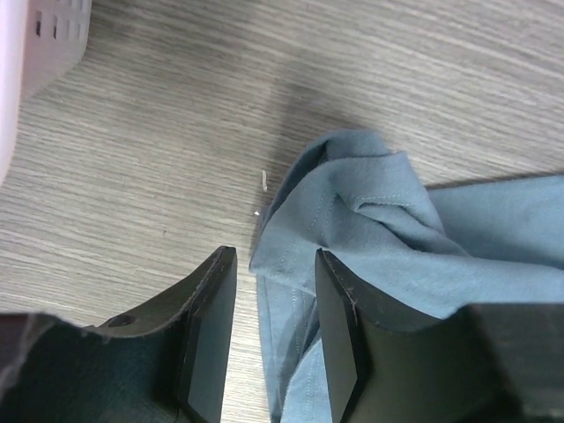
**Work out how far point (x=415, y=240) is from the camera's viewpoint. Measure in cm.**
around 17.1 cm

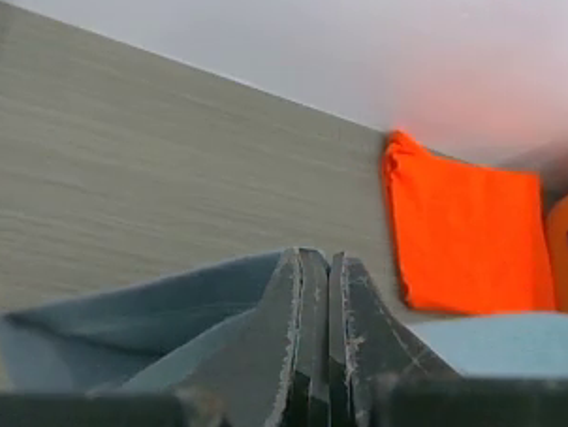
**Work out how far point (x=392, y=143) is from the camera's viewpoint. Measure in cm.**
around 88.4 cm

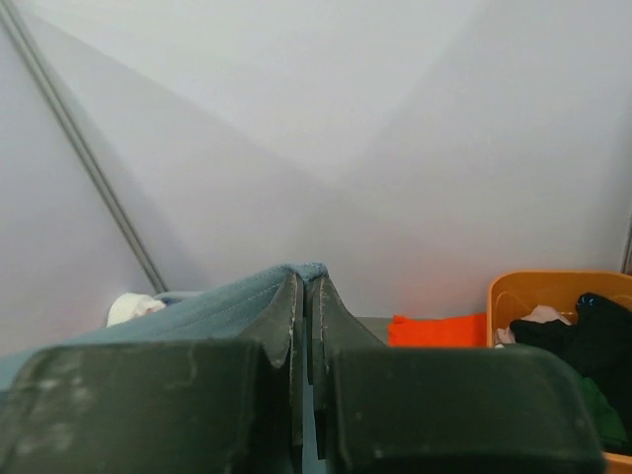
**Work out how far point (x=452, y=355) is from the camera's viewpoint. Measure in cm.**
around 3.4 cm

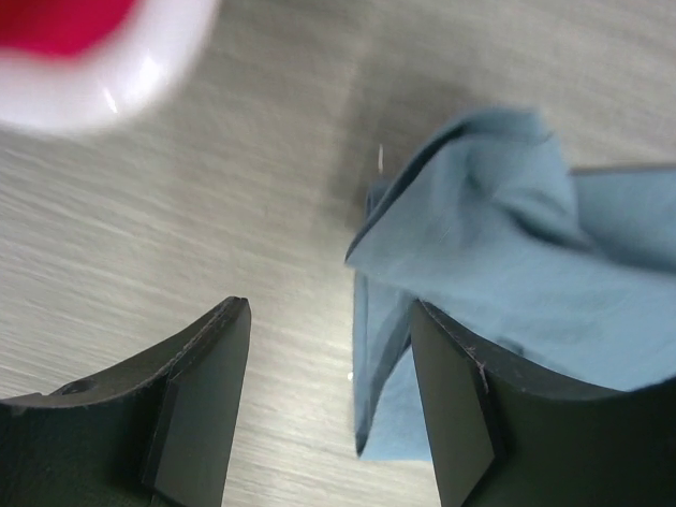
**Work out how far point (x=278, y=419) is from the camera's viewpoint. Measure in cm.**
around 24.4 cm

